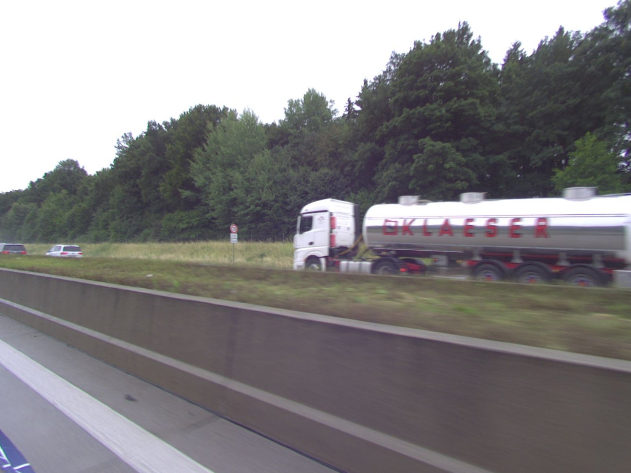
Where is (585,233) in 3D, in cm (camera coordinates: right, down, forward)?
(806, -10, 1207)

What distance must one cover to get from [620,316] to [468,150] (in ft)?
147

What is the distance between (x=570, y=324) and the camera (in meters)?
2.70

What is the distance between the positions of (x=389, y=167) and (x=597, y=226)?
3417cm

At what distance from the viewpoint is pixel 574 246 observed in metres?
12.3

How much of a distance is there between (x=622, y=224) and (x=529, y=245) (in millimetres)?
2431

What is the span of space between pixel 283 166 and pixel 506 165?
31040mm

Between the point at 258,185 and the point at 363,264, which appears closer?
the point at 363,264

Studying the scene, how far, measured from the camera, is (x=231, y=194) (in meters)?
57.8

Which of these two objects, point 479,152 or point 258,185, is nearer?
point 479,152

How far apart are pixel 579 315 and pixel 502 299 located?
2.43 feet

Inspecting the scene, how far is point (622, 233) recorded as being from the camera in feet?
37.9

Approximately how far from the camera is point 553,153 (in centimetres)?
3767

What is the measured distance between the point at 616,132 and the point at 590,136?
2.15 m

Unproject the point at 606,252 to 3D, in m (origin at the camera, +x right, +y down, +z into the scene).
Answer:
(8.47, 0.45, 11.81)

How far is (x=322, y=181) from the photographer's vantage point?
51.7 m

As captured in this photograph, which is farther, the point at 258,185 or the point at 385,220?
the point at 258,185

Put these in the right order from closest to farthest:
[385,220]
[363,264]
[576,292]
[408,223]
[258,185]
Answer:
1. [576,292]
2. [408,223]
3. [363,264]
4. [385,220]
5. [258,185]

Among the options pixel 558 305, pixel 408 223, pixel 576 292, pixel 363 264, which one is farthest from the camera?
pixel 363 264

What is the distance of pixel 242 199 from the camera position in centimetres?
5572

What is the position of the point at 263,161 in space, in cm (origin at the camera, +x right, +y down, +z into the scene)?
(-756, -1052, 5705)

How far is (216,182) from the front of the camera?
2363 inches

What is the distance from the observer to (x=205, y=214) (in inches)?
2748
